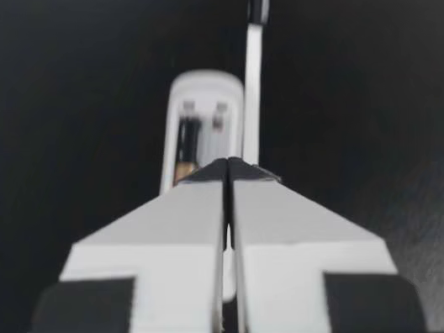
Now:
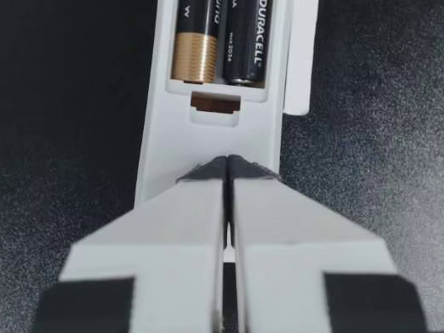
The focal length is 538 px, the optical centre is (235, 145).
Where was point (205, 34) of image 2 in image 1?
[190, 165]
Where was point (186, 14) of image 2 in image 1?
[180, 156]
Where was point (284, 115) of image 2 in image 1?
hidden
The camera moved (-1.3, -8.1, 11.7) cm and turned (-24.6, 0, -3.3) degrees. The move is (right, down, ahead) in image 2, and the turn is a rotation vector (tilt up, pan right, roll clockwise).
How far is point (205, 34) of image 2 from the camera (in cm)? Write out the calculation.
Same point in image 1: (190, 165)
Lens distortion: small
Without the rotation = (190, 165) rotated by (24.6, 0, 3.3) degrees = (192, -80)
Shift in y = -80 − 34 = -114 px
Pixels from centre = -80 − 145 = -225 px
Depth = (focal length × move down − pixels from centre × move ahead) / shift = (538 × (-8.1) − (-225) × 11.7) / (-114) = (-4357.8 − (-2632.5)) / (-114) = -1725.3 / (-114) = 15.1 cm
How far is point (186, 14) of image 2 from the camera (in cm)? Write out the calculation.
Same point in image 1: (180, 156)
Lens distortion: small
Without the rotation = (180, 156) rotated by (24.6, 0, 3.3) degrees = (182, -92)
Shift in y = -92 − 14 = -106 px
Pixels from centre = -92 − 145 = -237 px
Depth = (focal length × move down − pixels from centre × move ahead) / shift = (538 × (-8.1) − (-237) × 11.7) / (-106) = (-4357.8 − (-2772.9)) / (-106) = -1584.9 / (-106) = 15.0 cm
